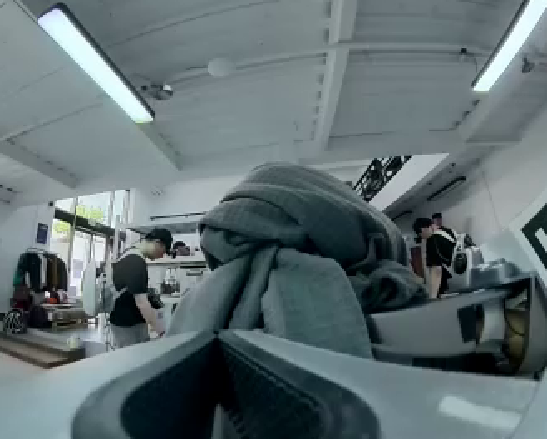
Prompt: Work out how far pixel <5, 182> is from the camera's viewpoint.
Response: ~2.96 m

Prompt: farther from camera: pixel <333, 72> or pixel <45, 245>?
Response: pixel <45, 245>

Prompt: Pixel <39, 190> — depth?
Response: ~3.37 m

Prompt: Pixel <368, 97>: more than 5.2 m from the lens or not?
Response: no

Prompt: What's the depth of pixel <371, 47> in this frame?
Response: ~1.74 m

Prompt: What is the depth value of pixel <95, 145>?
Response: ~2.63 m

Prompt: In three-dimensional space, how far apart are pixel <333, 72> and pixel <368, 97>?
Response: ~0.78 m

